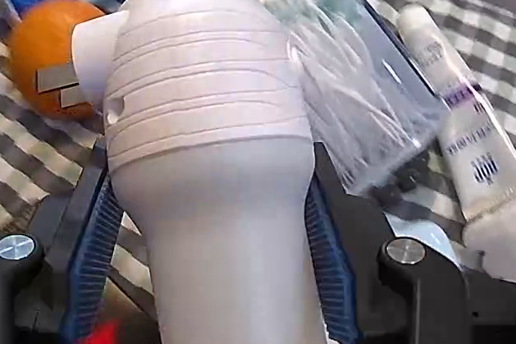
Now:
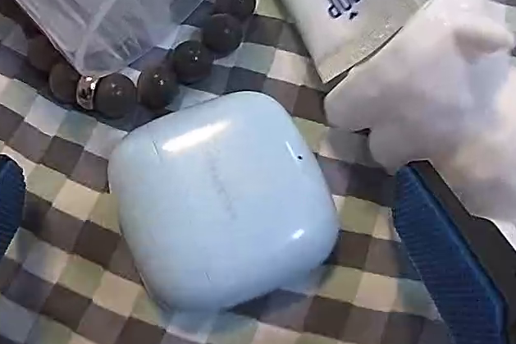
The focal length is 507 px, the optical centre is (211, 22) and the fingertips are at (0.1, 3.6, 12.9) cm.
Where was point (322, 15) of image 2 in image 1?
[471, 178]
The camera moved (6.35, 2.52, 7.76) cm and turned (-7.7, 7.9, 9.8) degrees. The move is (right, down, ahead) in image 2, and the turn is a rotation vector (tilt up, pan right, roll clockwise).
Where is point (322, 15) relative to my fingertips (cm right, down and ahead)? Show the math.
Same point in image 1: (471, 178)
Lens distortion: too large to triangulate
Depth by eye: about 13.8 cm
Right of the camera = (x - centre x) * depth / focal length = (322 - 211) * 13.8 / 507 = 3.0 cm
Down from the camera = (y - centre y) * depth / focal length = (15 - 22) * 13.8 / 507 = -0.2 cm
From the fingertips = (right, down, depth) - fingertips = (3.0, -0.2, 13.8) - (0.1, 3.6, 12.9) = (2.9, -3.8, 0.9) cm
Would the fingertips close on that exact spot? no
